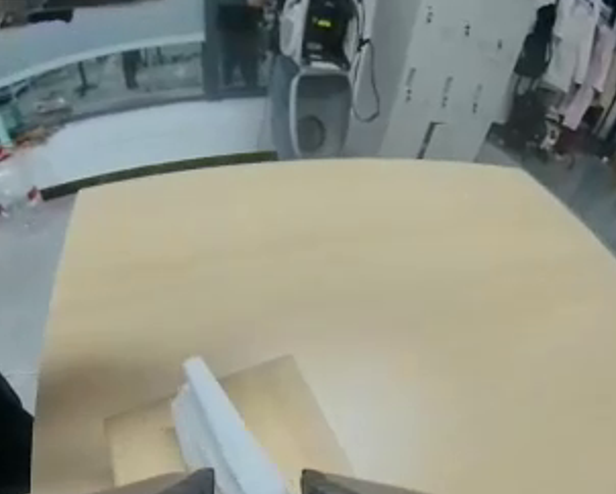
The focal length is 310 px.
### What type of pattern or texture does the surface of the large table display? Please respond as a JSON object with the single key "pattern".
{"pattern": "wood grain"}

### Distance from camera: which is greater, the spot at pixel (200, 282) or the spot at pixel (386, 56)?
the spot at pixel (386, 56)

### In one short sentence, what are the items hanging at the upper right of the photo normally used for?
They are clothes, which are normally worn on the body.

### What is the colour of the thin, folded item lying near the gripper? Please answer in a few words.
White.

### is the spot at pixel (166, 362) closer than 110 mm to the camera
no

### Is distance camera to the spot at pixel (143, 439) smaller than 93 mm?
no

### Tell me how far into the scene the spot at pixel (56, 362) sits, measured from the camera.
approximately 220 mm

